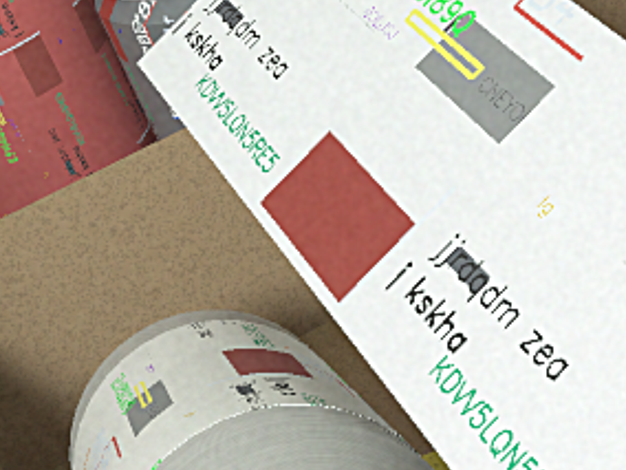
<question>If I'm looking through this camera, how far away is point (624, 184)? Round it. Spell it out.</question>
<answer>twenty-seven centimetres</answer>
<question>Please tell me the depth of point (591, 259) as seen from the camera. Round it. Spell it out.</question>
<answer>twenty-seven centimetres</answer>
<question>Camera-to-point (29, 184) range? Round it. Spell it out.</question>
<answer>fifty-four centimetres</answer>
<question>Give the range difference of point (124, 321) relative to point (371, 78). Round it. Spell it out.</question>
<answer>fourteen centimetres</answer>
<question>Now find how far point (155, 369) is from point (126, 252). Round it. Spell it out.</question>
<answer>ten centimetres</answer>
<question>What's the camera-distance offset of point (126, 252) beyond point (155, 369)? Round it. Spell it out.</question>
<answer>ten centimetres</answer>
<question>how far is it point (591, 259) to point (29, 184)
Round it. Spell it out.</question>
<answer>thirty centimetres</answer>
